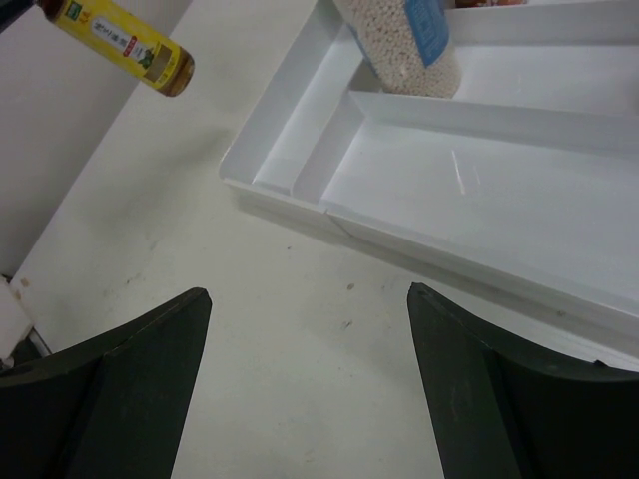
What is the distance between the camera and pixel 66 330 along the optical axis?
17.71 inches

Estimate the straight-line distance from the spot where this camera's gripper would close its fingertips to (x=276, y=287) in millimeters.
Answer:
172

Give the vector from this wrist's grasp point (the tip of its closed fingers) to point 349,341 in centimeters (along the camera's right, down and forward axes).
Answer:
(2.4, 4.8, 11.7)

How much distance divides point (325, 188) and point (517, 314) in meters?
0.17

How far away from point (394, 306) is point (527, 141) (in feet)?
0.45

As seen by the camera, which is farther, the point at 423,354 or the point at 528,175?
the point at 528,175

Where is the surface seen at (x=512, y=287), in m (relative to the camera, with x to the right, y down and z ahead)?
(0.105, 0.025, 0.214)

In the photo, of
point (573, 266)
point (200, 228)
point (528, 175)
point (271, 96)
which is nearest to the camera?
point (573, 266)

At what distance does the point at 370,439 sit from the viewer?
234mm

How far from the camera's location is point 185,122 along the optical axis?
0.50m

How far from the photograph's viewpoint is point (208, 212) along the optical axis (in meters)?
0.40

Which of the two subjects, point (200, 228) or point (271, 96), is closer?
point (271, 96)

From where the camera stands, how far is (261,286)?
12.82 inches

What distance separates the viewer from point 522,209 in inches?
9.47

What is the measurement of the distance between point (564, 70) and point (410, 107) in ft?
0.34

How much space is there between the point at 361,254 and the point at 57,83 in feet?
1.96

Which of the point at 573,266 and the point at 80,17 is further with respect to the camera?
the point at 80,17

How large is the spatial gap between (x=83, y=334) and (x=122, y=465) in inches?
16.18

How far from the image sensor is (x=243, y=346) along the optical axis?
31.1cm

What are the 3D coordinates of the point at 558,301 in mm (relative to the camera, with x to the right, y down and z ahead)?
(121, 30, 198)

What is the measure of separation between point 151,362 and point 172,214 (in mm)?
360

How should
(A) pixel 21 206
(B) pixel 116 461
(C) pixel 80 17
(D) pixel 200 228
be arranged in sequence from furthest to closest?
1. (A) pixel 21 206
2. (D) pixel 200 228
3. (C) pixel 80 17
4. (B) pixel 116 461

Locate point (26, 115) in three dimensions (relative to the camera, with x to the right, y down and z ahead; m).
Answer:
(-0.443, -0.192, 0.583)

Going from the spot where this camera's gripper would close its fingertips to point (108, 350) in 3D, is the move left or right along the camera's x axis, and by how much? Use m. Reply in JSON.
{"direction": "left", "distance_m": 0.042}

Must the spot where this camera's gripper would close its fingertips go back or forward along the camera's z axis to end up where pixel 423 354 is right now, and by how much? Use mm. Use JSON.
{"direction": "back", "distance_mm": 23}

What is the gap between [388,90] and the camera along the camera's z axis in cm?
29.3

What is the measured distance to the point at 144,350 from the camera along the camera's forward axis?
0.316 feet
